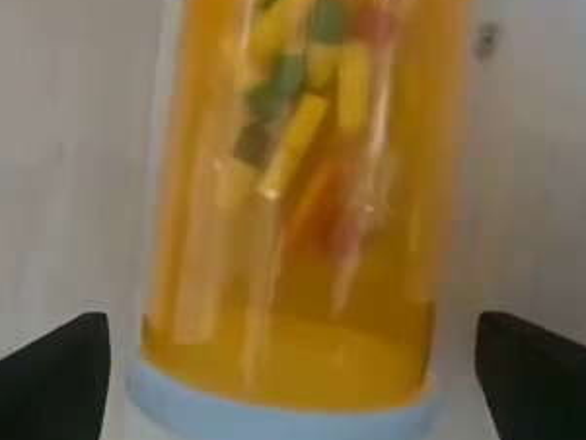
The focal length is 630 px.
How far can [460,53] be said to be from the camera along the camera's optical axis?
10.5 cm

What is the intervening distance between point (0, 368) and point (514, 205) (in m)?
0.09

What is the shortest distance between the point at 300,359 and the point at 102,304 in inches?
2.02

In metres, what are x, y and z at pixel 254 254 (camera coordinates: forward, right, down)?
(0.092, -0.006, 0.005)

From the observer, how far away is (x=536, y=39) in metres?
0.11

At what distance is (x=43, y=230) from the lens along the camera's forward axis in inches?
4.83

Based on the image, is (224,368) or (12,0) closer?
(224,368)

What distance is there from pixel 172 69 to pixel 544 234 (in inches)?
2.81

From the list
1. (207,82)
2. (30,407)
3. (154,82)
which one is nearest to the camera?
(30,407)

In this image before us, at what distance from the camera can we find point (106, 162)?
0.391 ft

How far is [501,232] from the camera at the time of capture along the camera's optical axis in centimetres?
11.1

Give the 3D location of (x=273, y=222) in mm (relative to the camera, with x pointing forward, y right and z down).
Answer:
(92, -3, 0)

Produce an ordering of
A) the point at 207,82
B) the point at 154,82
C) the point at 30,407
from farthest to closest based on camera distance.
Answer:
1. the point at 154,82
2. the point at 207,82
3. the point at 30,407

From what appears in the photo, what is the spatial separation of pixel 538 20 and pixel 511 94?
12mm

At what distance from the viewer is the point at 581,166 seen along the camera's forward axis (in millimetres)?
108

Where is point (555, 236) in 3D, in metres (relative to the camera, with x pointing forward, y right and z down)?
(0.110, 0.044, 0.003)

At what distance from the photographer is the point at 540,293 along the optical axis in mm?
112

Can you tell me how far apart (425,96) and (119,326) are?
0.07 meters

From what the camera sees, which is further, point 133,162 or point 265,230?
point 133,162

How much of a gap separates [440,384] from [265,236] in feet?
0.15

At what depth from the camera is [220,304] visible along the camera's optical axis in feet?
0.30

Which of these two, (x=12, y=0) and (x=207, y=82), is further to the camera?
(x=12, y=0)

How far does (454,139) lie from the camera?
0.11 m
